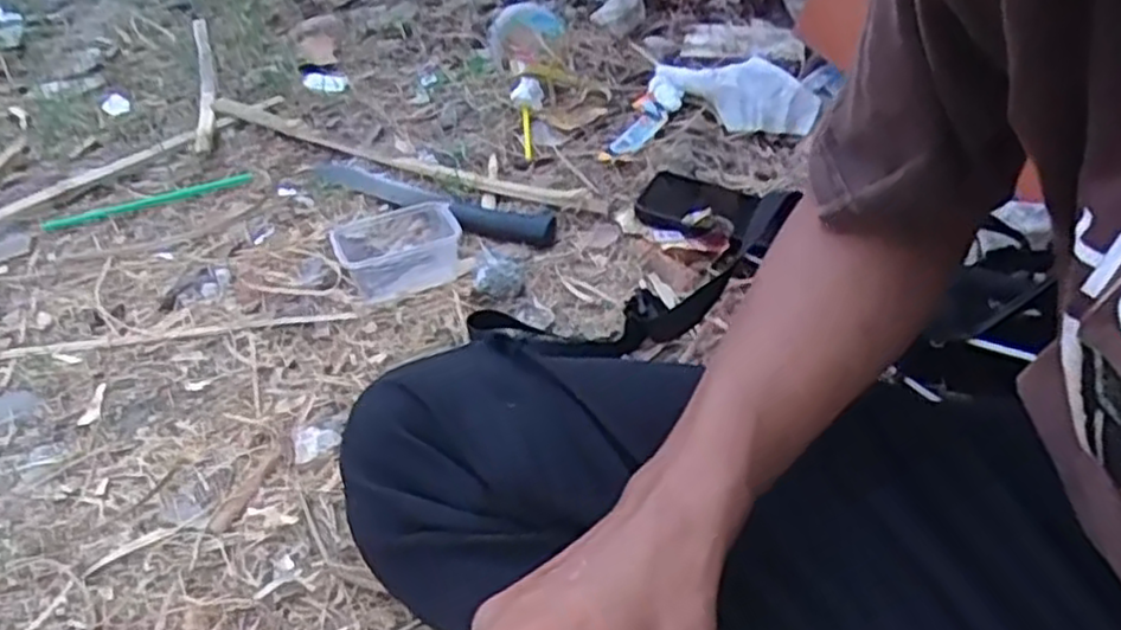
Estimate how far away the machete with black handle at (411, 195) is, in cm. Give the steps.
Opposite edges: (315, 173), (555, 231)
True size ≈ 24.2 cm
Size in the image = √((555 - 315)² + (231 - 173)²) = 247 px
Focal length ≈ 860 px
Distance = focal length × true size / size in the image = 860 × 24.2 / 247 = 84.3 cm
